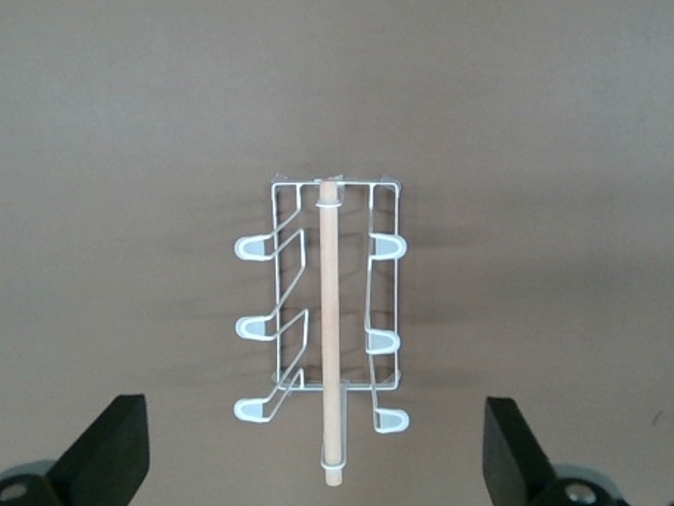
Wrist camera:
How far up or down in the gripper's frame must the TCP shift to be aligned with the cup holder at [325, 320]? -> The up/down move of the end effector in its own frame that lines it up with the cup holder at [325, 320] is 45 millimeters down.
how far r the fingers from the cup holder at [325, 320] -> The cup holder at [325, 320] lies roughly 284 millimeters from the fingertips.
